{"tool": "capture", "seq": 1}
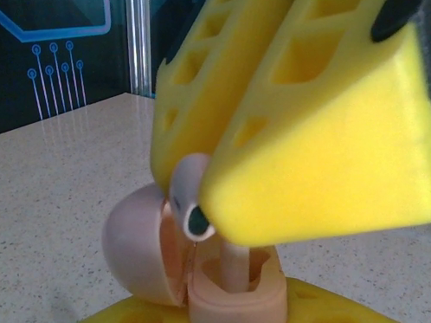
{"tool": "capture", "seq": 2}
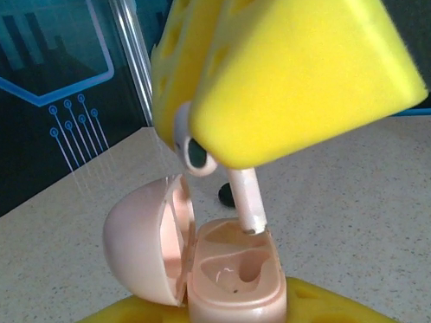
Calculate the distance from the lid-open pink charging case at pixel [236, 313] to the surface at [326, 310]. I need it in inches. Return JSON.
{"result_in": 0.8}
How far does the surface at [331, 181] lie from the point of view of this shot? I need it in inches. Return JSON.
{"result_in": 17.7}
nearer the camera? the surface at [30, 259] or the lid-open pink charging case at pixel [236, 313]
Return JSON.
{"result": "lid-open pink charging case at pixel [236, 313]"}
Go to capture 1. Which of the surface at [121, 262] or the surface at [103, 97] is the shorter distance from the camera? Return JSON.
{"result": "surface at [121, 262]"}
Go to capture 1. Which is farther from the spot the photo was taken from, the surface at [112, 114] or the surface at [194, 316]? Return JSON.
{"result": "surface at [112, 114]"}
